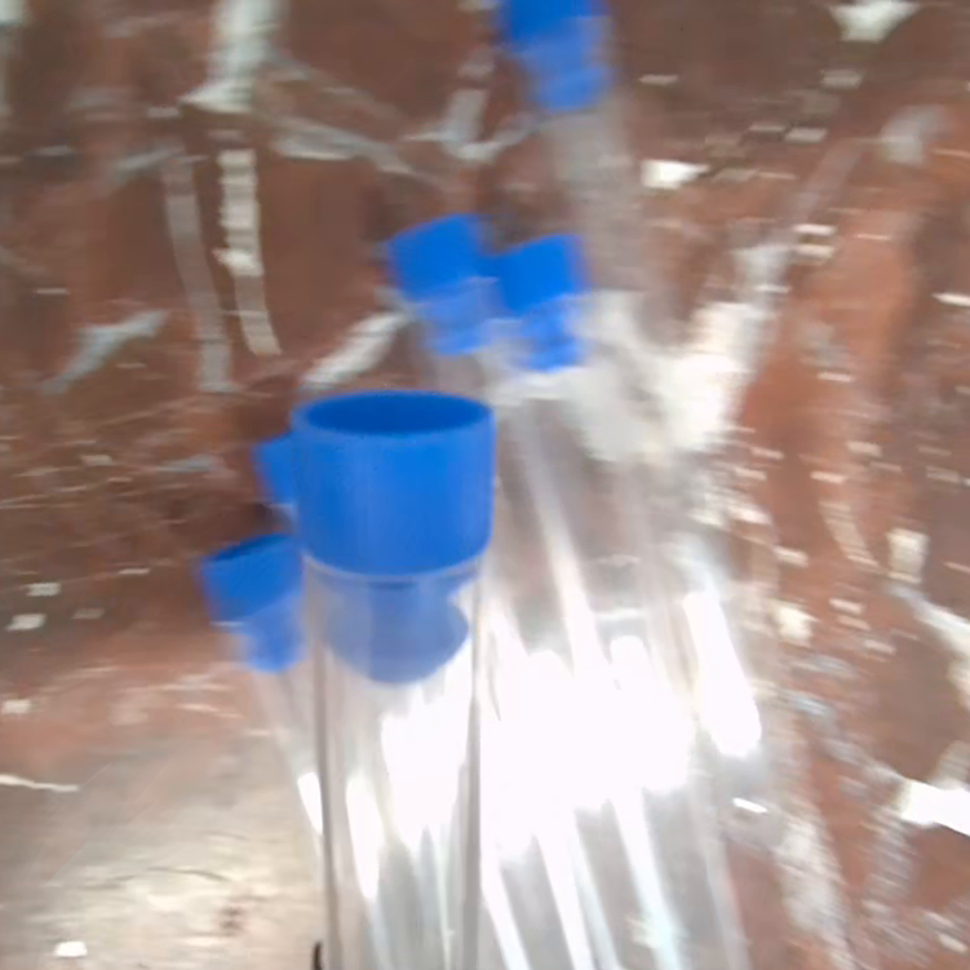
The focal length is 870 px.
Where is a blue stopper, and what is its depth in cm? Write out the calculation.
Position in the image: (256, 574)
Opposite edges: (243, 543), (282, 669)
Apparent size = sqrt((282 - 243)^2 + (669 - 543)^2) = 132 px
Physical size: about 2.2 cm
Depth = focal length * physical size / apparent size = 870 * 2.2 / 132 = 14.5 cm
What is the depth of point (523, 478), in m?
0.163
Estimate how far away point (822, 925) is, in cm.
19.4
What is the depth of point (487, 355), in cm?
15.5
